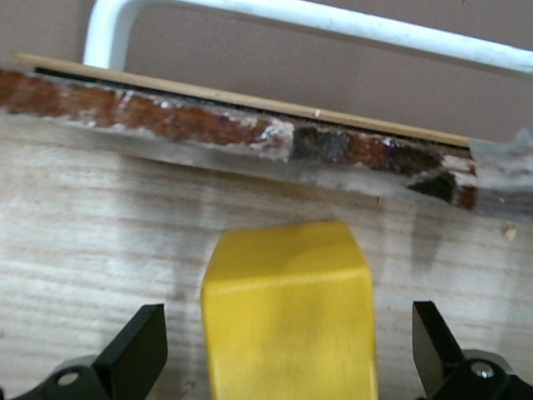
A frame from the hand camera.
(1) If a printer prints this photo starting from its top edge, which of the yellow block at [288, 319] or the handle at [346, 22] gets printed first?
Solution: the handle
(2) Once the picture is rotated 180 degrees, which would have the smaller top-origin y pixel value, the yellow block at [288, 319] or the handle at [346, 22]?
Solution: the yellow block
